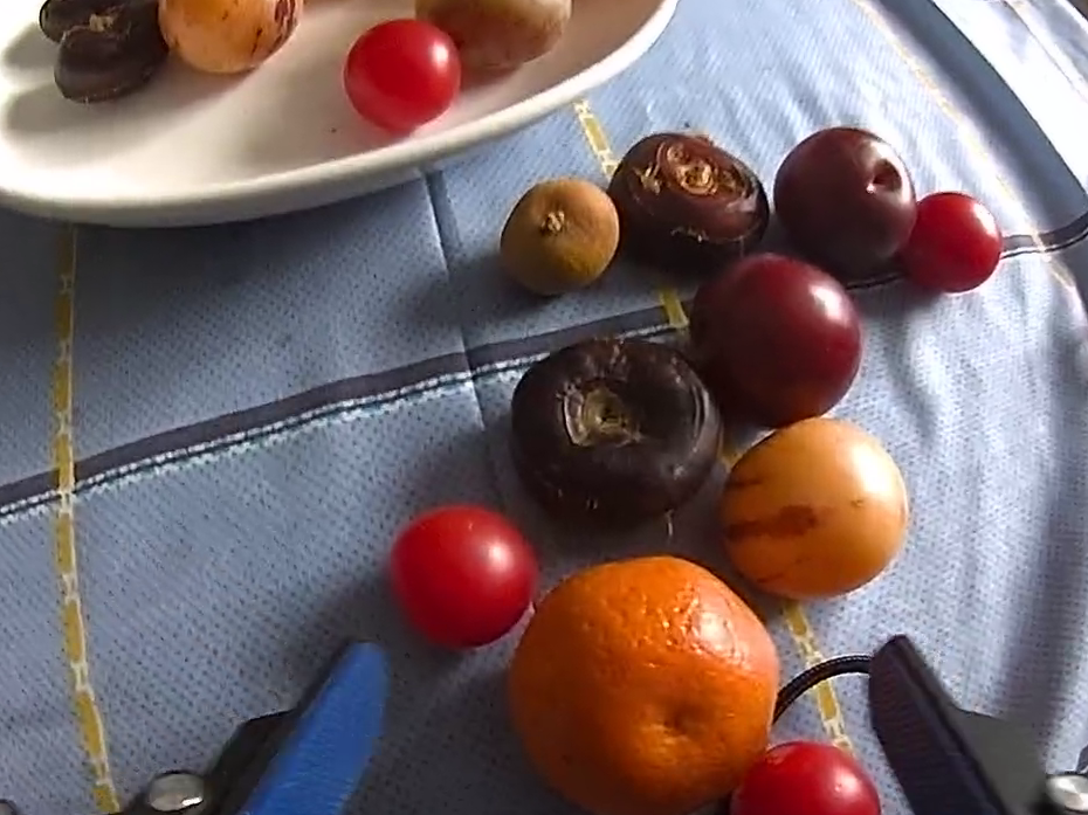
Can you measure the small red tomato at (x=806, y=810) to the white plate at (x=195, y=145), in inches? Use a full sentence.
The segment joining the small red tomato at (x=806, y=810) and the white plate at (x=195, y=145) has a length of 8.5 in.
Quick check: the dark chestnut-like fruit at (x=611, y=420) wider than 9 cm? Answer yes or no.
no
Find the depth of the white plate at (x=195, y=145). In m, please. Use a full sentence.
In this image, the depth of the white plate at (x=195, y=145) is roughly 0.158 m.
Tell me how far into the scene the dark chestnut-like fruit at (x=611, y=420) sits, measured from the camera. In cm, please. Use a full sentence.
The camera sees the dark chestnut-like fruit at (x=611, y=420) at a depth of 14.3 cm.
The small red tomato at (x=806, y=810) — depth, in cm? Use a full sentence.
The z-distance from the camera to the small red tomato at (x=806, y=810) is 11.8 cm.
